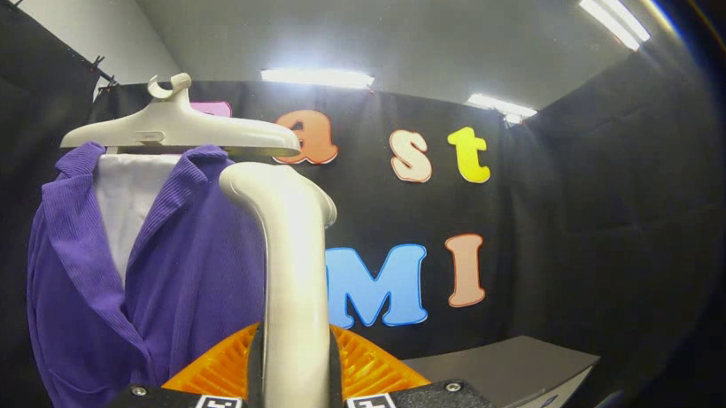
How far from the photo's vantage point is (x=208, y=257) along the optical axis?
0.26 m

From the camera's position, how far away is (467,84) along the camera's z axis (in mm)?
3100

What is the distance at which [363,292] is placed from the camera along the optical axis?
853 mm

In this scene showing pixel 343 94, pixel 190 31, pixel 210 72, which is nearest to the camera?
pixel 343 94

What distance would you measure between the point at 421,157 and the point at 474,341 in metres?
0.80

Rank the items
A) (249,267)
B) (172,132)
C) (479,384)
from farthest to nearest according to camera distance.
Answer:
(479,384), (172,132), (249,267)

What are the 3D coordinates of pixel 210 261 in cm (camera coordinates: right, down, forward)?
(-15.4, 7.0, 26.4)

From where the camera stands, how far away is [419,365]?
523 millimetres

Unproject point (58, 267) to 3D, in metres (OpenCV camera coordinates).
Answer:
(-0.333, 0.090, 0.182)

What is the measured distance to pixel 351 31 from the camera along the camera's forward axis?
236.5cm

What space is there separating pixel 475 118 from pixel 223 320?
1264 mm

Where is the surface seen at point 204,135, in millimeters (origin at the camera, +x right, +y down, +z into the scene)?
(-201, -104, 327)

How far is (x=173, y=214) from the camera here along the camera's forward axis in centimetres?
25.8

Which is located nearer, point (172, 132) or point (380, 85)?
point (172, 132)

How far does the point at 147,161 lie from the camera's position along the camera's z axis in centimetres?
27.6

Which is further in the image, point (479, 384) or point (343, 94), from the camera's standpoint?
point (343, 94)

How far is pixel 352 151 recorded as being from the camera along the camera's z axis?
99.0cm

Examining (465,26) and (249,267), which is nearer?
(249,267)

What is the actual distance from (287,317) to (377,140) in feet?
3.20

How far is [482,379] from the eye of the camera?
42.7 centimetres

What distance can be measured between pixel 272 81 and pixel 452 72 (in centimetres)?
265.2

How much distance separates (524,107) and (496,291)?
3.52 m

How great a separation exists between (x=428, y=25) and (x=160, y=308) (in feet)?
9.80
